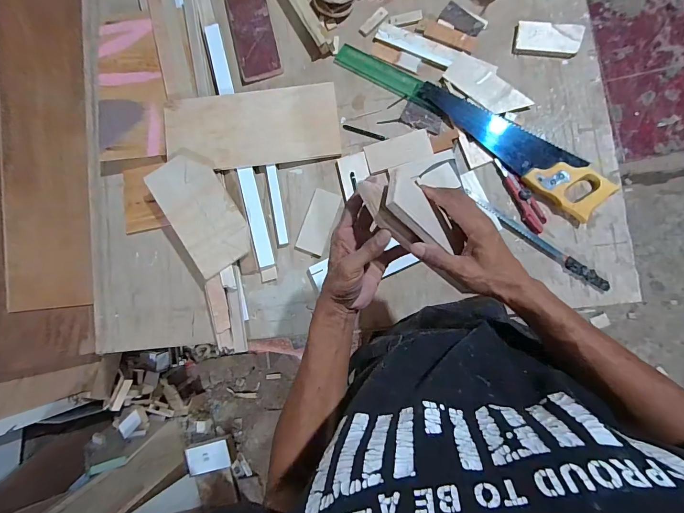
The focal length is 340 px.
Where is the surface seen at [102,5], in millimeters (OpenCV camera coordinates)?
(-582, -612, 805)

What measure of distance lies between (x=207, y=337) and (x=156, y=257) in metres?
0.218

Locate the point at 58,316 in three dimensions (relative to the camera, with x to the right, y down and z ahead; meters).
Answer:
(-0.933, 0.196, 1.122)

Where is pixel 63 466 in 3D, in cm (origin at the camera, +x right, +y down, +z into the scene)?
(-119.4, 89.7, 148.4)

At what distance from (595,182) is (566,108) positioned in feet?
0.532

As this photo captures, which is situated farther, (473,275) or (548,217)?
(548,217)

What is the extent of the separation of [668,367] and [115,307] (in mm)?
1728

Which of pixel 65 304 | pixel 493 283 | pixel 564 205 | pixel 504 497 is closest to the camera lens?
pixel 504 497

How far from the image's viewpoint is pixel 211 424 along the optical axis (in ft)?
4.893

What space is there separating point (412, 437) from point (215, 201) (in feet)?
1.958

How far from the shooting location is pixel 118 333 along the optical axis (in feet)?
2.521

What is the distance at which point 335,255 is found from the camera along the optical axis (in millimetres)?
415

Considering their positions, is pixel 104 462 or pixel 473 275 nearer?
pixel 473 275

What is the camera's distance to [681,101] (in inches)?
46.10

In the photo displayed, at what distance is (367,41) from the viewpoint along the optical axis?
72.3 cm

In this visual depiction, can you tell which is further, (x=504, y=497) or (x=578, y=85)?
(x=578, y=85)

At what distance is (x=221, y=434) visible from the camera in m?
1.485

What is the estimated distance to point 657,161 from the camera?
1.195m

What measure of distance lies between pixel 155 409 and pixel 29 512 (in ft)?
1.429

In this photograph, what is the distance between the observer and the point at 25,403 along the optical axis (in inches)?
44.16

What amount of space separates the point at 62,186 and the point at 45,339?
20.26 inches

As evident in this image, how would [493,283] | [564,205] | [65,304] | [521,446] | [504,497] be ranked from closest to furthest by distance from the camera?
[504,497]
[521,446]
[493,283]
[564,205]
[65,304]

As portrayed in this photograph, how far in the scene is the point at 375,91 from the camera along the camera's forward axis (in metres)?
0.716
